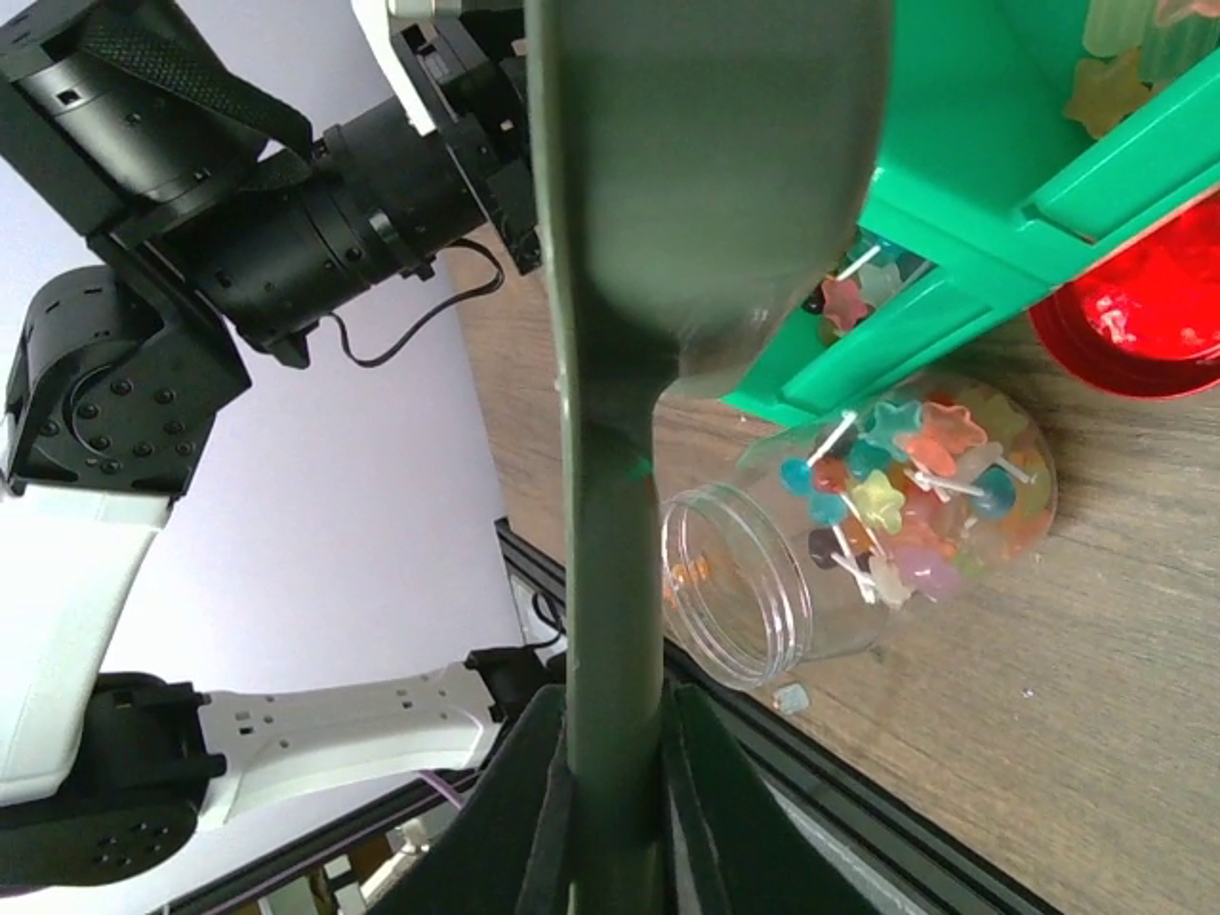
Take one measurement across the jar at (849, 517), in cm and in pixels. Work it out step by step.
True span ≈ 7.1 cm
Edge pixels: (811, 426), (895, 626)
Span in the image = √((895 − 811)² + (626 − 426)²) = 217 px
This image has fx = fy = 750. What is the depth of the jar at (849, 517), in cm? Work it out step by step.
Distance = focal length × true span ÷ span in the image = 750 × 7.1 ÷ 217 = 24.5 cm
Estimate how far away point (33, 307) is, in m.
0.272
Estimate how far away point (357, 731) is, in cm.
48.3
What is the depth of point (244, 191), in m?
0.261
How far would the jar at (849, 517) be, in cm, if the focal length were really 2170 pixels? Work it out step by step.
Distance = focal length × true span ÷ span in the image = 2170 × 7.1 ÷ 217 = 71.0 cm
